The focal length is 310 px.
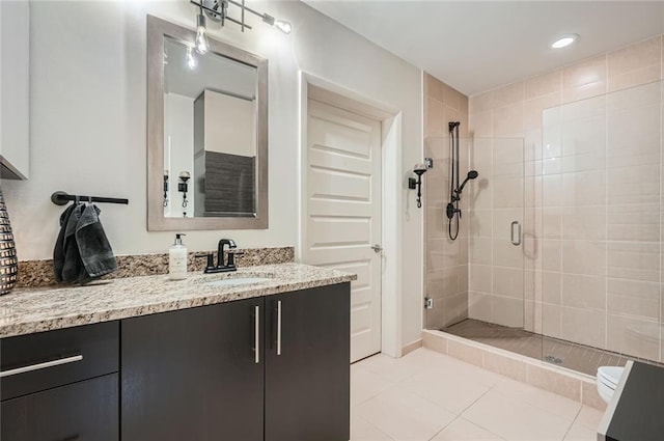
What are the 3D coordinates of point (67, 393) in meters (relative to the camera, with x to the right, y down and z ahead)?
(-0.75, 0.49, 0.87)

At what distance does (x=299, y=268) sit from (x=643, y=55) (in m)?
3.22

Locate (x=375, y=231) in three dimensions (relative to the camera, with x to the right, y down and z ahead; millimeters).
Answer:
(385, 102, 2762)

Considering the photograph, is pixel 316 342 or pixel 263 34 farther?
pixel 263 34

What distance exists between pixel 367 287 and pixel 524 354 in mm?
1334

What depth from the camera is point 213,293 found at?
1.15 meters

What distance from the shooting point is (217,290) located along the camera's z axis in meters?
1.19

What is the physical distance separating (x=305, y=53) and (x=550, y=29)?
1.86m

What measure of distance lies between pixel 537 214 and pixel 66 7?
3.70 m

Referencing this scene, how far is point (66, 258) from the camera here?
1210 millimetres

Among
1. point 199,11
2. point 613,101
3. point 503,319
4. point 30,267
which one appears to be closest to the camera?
point 30,267

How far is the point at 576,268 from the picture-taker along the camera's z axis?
2801 mm

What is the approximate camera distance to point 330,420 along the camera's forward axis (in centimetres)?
146

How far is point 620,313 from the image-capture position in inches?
101

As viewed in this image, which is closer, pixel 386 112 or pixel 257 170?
pixel 257 170

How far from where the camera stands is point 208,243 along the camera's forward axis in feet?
5.49

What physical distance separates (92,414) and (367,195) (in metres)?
2.22

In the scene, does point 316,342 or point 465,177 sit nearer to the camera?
point 316,342

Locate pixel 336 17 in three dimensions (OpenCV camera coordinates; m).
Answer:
(0.03, -1.46, 2.21)

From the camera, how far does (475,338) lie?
2795mm

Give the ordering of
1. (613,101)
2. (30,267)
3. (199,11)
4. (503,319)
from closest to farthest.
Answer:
(30,267) → (199,11) → (613,101) → (503,319)

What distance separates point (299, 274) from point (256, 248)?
423 millimetres

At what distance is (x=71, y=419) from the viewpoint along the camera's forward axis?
877 mm
